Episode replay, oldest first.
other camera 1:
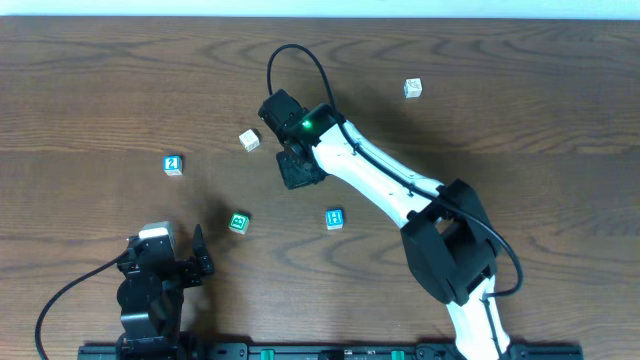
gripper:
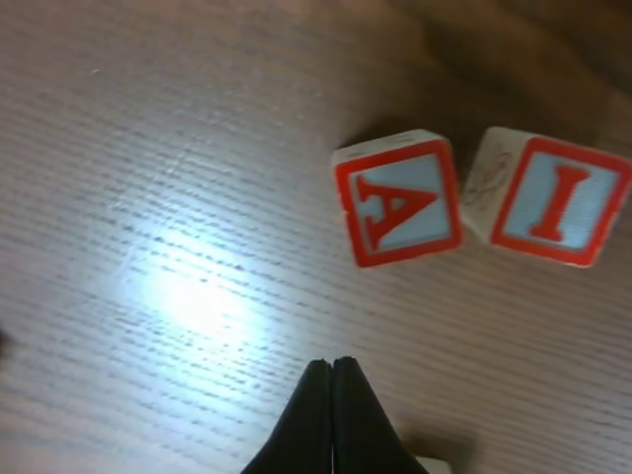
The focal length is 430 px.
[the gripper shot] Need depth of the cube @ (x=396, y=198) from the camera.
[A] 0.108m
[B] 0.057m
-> A
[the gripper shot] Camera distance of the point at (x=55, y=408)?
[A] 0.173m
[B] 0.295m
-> A
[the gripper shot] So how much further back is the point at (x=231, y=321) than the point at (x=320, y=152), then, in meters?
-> 0.022m
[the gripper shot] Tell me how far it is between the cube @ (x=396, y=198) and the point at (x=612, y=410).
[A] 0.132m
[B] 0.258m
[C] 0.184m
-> A
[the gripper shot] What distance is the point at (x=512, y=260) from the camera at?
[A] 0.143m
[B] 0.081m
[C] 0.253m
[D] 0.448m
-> A
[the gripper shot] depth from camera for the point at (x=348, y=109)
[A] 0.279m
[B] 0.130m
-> B
